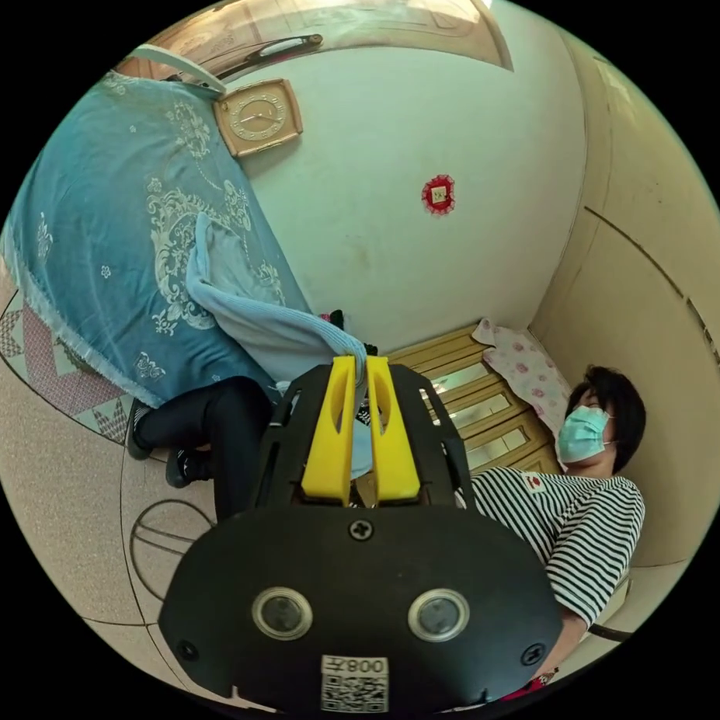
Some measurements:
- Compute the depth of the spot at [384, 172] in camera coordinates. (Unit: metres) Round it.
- 1.16 metres.
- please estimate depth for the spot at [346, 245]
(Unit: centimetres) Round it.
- 156 centimetres.
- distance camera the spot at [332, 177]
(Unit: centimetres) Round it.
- 113 centimetres.
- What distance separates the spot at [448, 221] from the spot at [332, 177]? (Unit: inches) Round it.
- 40 inches.
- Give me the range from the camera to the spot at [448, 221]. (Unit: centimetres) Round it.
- 154 centimetres.
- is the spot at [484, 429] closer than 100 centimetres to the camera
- No.
